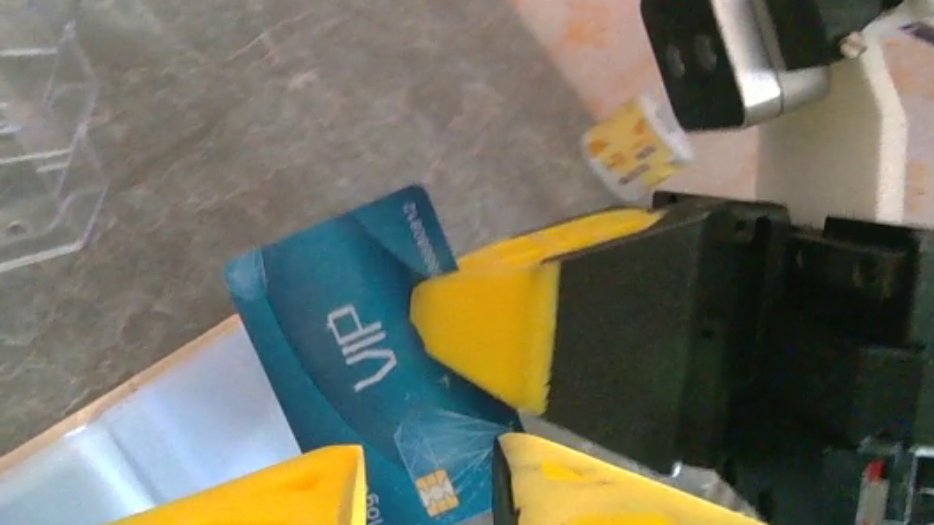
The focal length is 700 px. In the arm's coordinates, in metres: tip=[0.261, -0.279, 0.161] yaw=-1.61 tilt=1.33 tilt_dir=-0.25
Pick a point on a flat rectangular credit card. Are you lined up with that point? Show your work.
Flat rectangular credit card: pixel (328, 324)
Going straight down, the gripper lands: below the image
Gap right in the image ≈ 0.012 m
Gap up in the image ≈ 0.062 m
Image right, in the arm's axes = (cos(yaw), sin(yaw)) = (cos(-1.61), sin(-1.61)) = (-0.039, -0.999)
Image up, in the arm's axes = (-sin(yaw), cos(yaw)) = (0.999, -0.039)
Move = gap right × image right + gap up × image up = 0.012 × (-0.039, -0.999) + 0.062 × (0.999, -0.039) = (0.061, -0.014) m
Goal = tip + move = (0.261, -0.279) + (0.061, -0.014) = (0.322, -0.293) m
Distance to move = √(0.061² + (-0.014)²) = 0.063 m
Lined up (within 0.02 m)? 0.063 ≥ 0.02, so no
